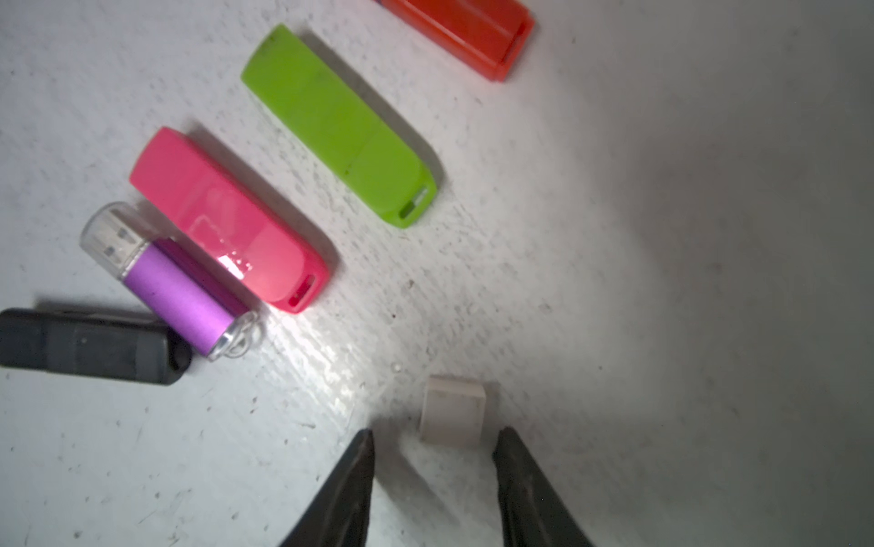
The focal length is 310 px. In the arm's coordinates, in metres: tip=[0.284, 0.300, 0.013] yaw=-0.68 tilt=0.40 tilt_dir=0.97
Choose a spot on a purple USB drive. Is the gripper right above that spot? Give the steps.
Purple USB drive: pixel (144, 260)
Spot straight below the gripper: (435, 446)
Error right in the picture ≈ -0.082 m
Error up in the picture ≈ 0.053 m
Picture right, in the arm's axes = (cos(yaw), sin(yaw)) = (cos(-0.68), sin(-0.68)) = (0.778, -0.629)
Picture up, in the arm's axes = (-sin(yaw), cos(yaw)) = (0.629, 0.778)
Move = error right × picture right + error up × picture up = -0.082 × (0.778, -0.629) + 0.053 × (0.629, 0.778) = (-0.030, 0.093) m
Goal = tip + move = (0.284, 0.300) + (-0.030, 0.093) = (0.254, 0.393) m
Distance to move = √((-0.030)² + 0.093²) = 0.098 m
Lined up (within 0.02 m)? 0.098 ≥ 0.02, so no
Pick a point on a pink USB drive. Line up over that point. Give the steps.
Pink USB drive: pixel (180, 179)
Spot straight below the gripper: (435, 446)
Error right in the picture ≈ -0.069 m
Error up in the picture ≈ 0.074 m
Picture right, in the arm's axes = (cos(yaw), sin(yaw)) = (cos(-0.68), sin(-0.68)) = (0.778, -0.629)
Picture up, in the arm's axes = (-sin(yaw), cos(yaw)) = (0.629, 0.778)
Move = error right × picture right + error up × picture up = -0.069 × (0.778, -0.629) + 0.074 × (0.629, 0.778) = (-0.007, 0.101) m
Goal = tip + move = (0.284, 0.300) + (-0.007, 0.101) = (0.277, 0.401) m
Distance to move = √((-0.007)² + 0.101²) = 0.101 m
Already lined up (within 0.02 m)? 0.101 ≥ 0.02, so no
